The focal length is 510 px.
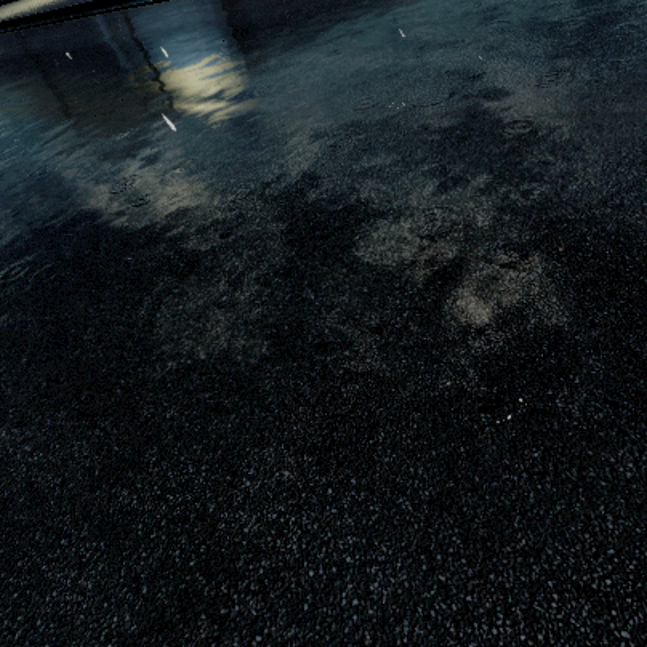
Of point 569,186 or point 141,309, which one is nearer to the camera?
point 569,186

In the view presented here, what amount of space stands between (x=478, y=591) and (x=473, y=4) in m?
5.12

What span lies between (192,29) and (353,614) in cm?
852

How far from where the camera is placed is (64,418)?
222 cm

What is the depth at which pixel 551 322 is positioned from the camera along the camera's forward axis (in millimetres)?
1781

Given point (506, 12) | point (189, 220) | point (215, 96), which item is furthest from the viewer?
point (215, 96)

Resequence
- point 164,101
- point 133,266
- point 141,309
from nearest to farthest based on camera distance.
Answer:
point 141,309
point 133,266
point 164,101

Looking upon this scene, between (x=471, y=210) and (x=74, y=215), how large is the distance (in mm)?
2837

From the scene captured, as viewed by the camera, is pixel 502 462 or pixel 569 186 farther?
pixel 569 186

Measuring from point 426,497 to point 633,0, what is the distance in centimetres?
416

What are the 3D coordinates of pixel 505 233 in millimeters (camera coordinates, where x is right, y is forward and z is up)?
(799, 2173, 405)

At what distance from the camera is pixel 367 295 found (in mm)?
2169

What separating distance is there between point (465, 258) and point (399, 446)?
0.90 metres

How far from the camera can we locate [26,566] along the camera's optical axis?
1.79 metres

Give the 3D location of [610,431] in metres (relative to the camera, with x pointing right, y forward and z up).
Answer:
(0.82, 1.47, -0.30)

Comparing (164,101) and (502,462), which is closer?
(502,462)

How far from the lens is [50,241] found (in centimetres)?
350

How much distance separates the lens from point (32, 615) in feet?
5.46

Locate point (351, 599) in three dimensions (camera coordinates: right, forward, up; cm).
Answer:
(8, 141, -69)

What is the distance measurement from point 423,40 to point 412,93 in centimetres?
116

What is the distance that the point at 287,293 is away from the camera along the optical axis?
2.34 m

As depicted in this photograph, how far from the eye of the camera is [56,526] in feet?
6.10

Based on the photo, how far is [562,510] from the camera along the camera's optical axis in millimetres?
1378
